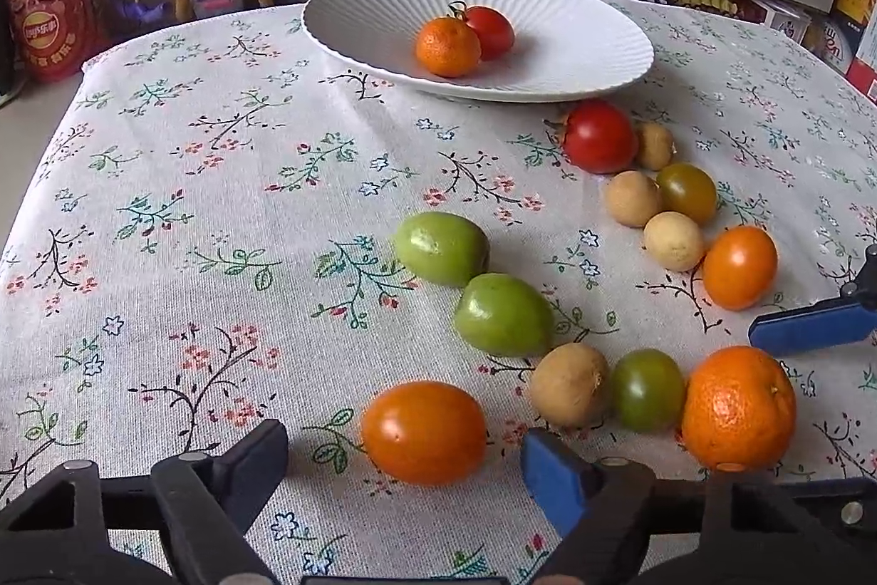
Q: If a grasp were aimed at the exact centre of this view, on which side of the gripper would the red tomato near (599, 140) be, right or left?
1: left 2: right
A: 2
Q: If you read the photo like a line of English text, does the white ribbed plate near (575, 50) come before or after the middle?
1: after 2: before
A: 1
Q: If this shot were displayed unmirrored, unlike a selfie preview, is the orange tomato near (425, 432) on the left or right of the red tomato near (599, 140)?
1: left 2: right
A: 1
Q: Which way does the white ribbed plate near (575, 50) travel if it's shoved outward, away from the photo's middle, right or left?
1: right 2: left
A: 1
